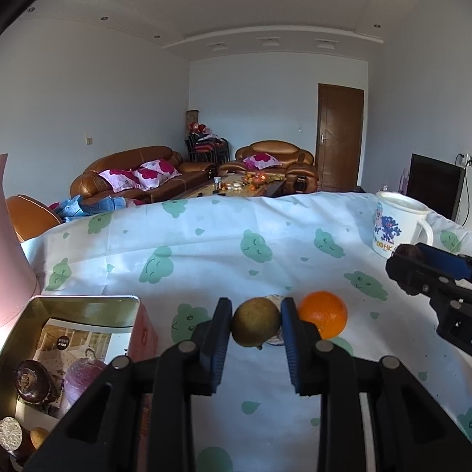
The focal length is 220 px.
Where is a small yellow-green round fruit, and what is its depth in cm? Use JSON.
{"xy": [257, 318], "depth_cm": 10.7}
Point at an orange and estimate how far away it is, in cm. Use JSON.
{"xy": [323, 308], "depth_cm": 17.7}
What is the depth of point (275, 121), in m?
3.65
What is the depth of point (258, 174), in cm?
208.9
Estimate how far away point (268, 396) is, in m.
0.14
